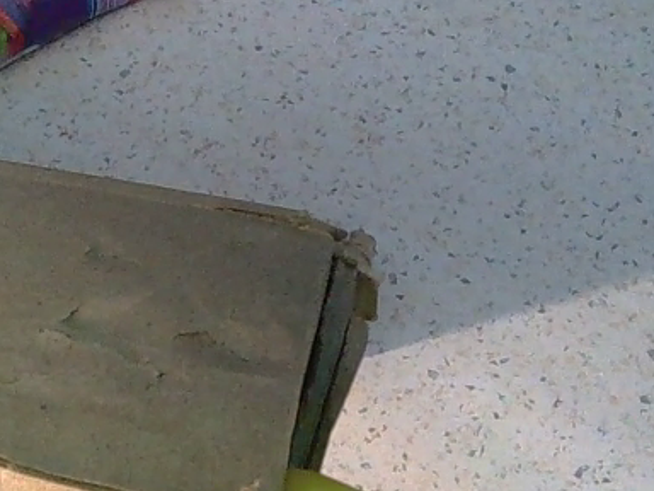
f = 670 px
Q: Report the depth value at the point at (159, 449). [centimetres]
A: 7.9 centimetres or so.
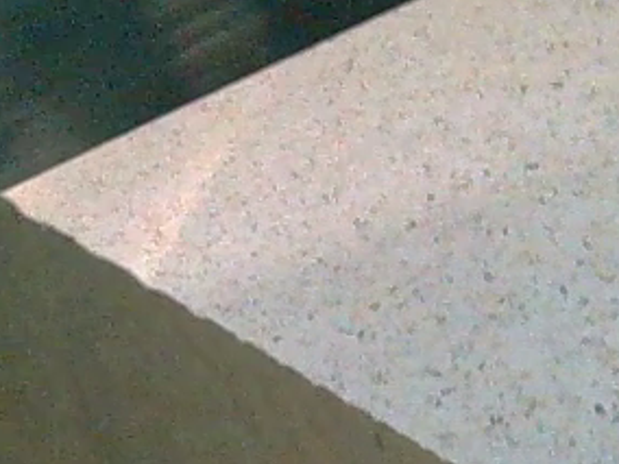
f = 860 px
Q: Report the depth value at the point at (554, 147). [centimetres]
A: 33.5 centimetres or so.
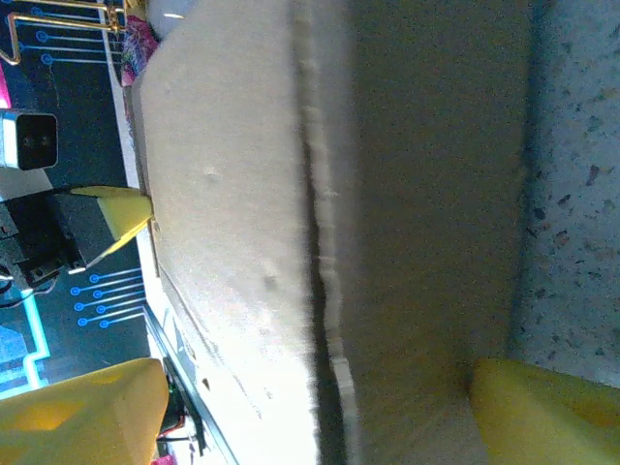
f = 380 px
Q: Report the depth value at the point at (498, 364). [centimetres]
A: 8.2 centimetres or so.
